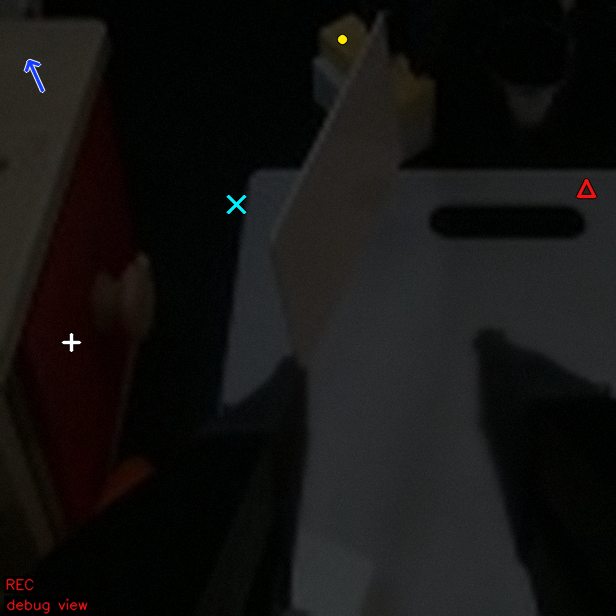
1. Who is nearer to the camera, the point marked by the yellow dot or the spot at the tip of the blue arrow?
That's the spot at the tip of the blue arrow.
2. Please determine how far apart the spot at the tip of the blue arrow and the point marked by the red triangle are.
I get 270 millimetres.
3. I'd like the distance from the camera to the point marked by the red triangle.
Close to 421 millimetres.
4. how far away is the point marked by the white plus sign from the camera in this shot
I'd estimate 296 millimetres.
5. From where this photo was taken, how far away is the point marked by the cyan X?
I'd estimate 433 millimetres.
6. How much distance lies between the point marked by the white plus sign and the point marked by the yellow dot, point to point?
I'd say 230 millimetres.
